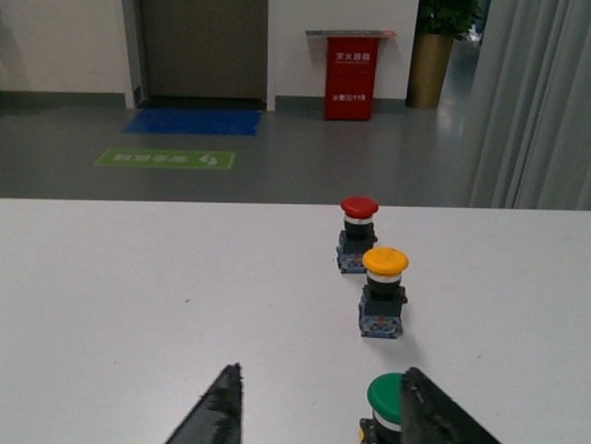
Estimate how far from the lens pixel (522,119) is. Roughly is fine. ~161 centimetres
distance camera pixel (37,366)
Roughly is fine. ~42 centimetres
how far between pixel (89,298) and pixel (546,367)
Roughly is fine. ~42 centimetres
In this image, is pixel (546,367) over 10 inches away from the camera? Yes
